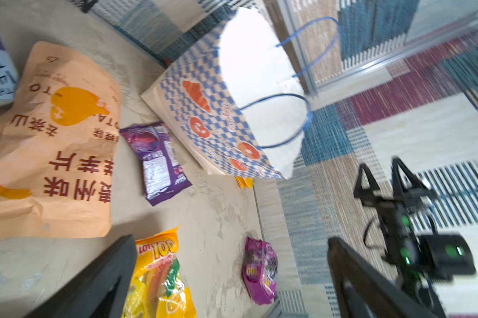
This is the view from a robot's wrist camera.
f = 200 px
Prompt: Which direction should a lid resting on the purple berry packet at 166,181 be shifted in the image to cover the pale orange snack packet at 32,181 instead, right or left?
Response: left

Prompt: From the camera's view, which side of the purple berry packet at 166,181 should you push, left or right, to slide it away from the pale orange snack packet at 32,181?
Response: left

